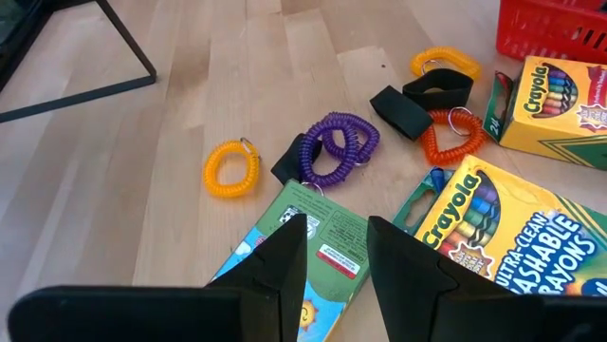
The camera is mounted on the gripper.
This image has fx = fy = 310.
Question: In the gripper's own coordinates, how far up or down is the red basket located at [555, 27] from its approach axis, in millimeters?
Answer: Up: 81 mm.

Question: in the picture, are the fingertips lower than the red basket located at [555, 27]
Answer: Yes.

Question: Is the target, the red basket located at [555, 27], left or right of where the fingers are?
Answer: Right.

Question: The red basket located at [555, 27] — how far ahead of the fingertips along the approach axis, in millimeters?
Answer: About 152 mm.

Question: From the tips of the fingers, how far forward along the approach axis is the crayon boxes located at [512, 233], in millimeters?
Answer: About 47 mm.

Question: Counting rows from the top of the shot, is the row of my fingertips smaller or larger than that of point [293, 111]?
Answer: Larger.

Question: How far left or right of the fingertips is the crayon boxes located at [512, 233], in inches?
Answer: Right: 4.0 in.

